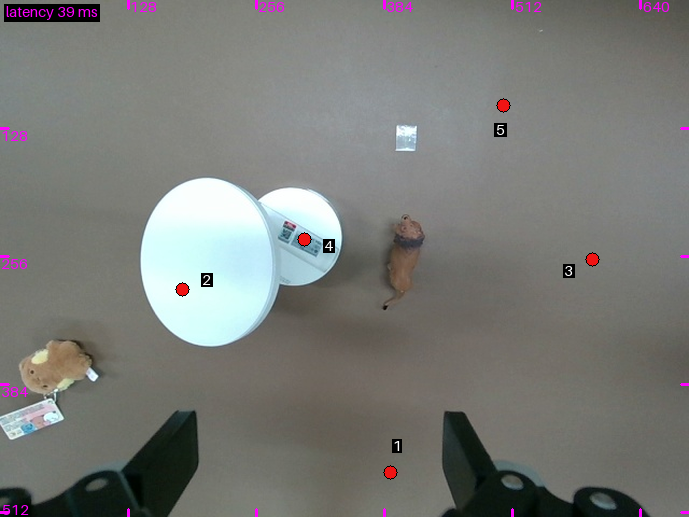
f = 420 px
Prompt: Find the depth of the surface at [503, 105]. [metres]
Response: 0.491

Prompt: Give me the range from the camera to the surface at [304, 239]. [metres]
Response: 0.503

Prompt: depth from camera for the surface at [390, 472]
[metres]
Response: 0.594

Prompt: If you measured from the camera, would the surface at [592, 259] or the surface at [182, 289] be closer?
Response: surface at [182, 289]

